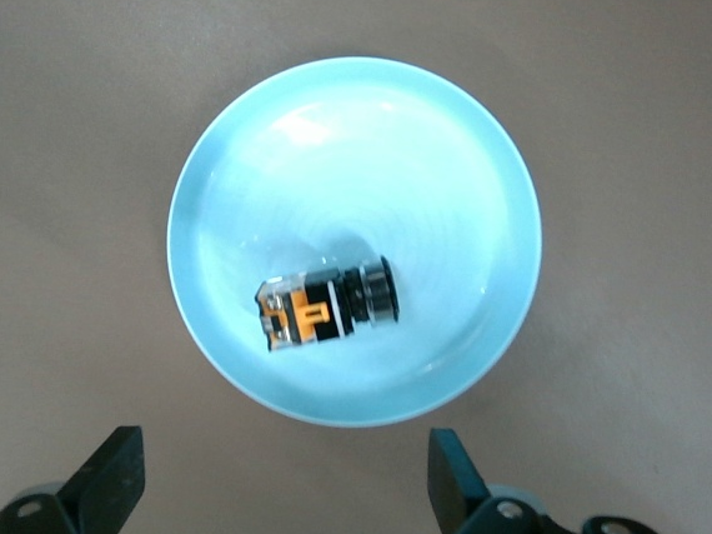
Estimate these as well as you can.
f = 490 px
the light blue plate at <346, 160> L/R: right
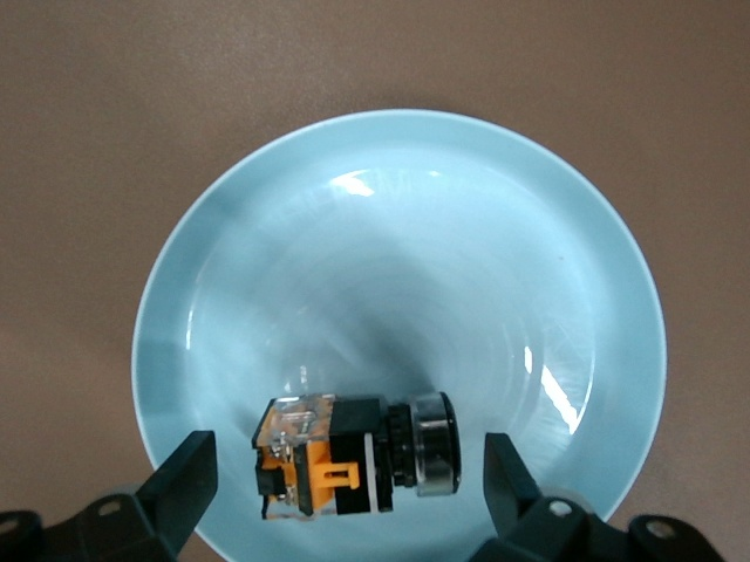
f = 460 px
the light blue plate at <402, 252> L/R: right
